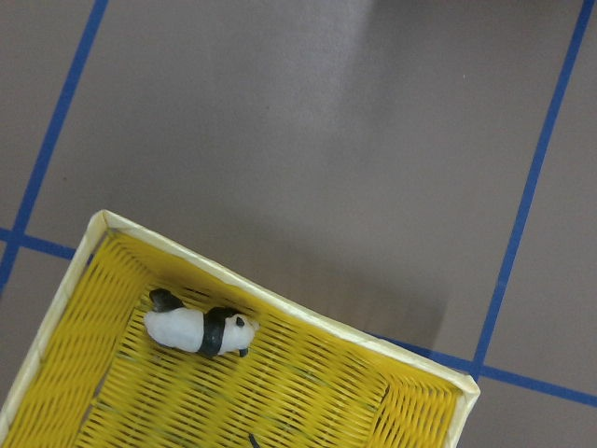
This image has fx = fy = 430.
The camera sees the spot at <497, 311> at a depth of 381 millimetres.
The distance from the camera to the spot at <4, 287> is 331 millimetres.
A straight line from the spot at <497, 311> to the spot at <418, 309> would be 74 millimetres long.
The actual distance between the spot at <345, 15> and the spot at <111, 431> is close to 385 millimetres.
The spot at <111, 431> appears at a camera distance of 337 millimetres.
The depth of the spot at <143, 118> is 340 millimetres.
